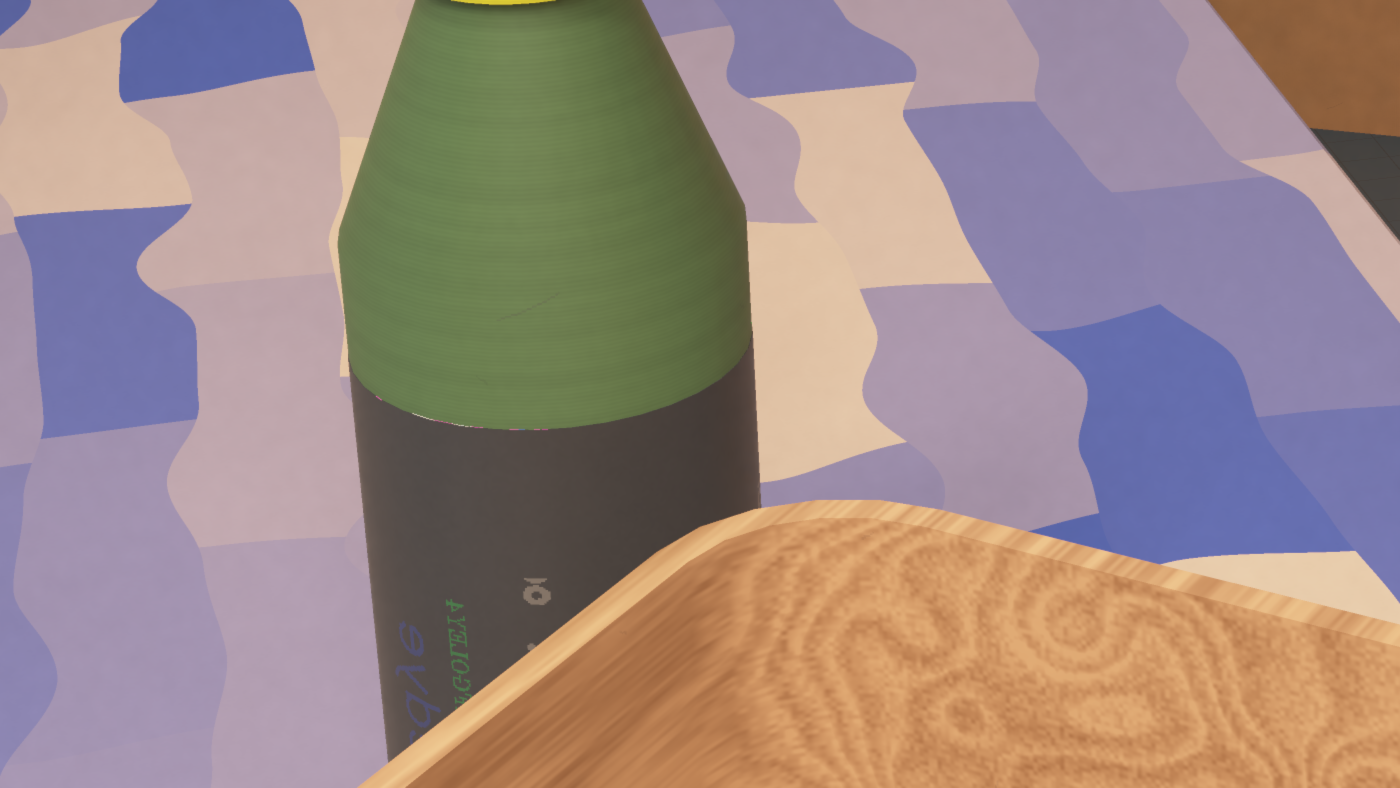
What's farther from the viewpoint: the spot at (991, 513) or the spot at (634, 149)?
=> The spot at (991, 513).
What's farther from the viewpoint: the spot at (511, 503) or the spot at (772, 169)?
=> The spot at (772, 169).
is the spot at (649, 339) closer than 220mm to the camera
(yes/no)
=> No.
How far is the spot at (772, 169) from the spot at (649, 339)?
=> Approx. 309mm.
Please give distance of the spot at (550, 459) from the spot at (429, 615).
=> Approx. 30mm.
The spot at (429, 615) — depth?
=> Approx. 493mm.
